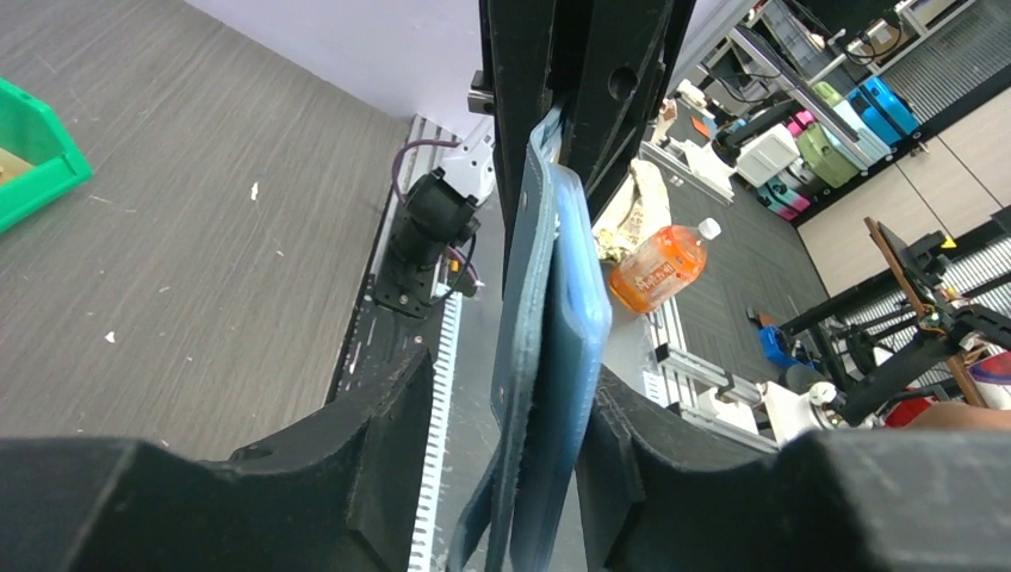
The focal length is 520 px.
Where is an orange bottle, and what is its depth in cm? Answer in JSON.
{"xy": [664, 265], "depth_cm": 83.7}
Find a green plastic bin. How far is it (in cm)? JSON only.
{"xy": [43, 163], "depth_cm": 44.3}
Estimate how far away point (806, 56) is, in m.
4.095
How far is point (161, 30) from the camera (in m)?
0.663
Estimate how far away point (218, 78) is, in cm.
67.5
